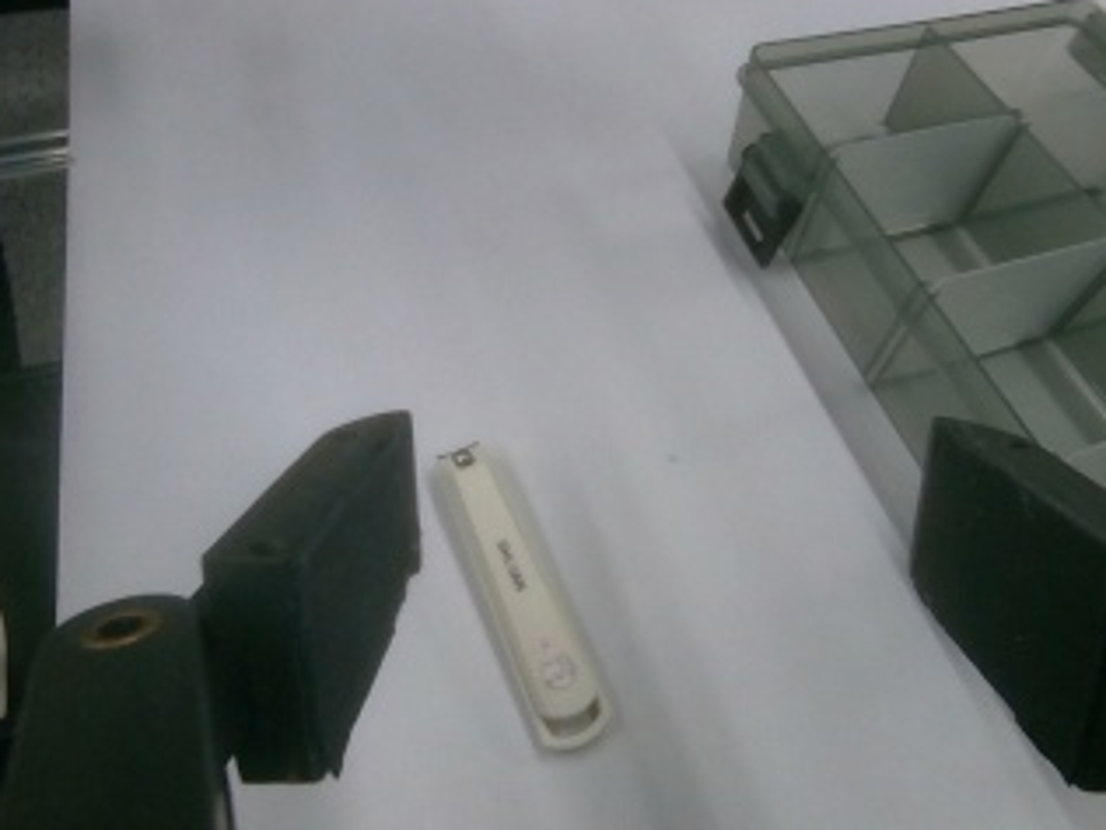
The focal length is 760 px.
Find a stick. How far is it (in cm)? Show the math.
Location: (523, 597)
Edge pixels: (460, 451), (584, 748)
Apparent size = √((584 - 460)² + (748 - 451)²) = 322 px
Real size ≈ 7.0 cm
Distance from the camera = focal length · real size / apparent size = 760 · 7.0 / 322 = 16.5 cm
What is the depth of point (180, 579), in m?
0.173
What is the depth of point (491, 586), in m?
0.163
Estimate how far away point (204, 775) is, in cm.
5.0
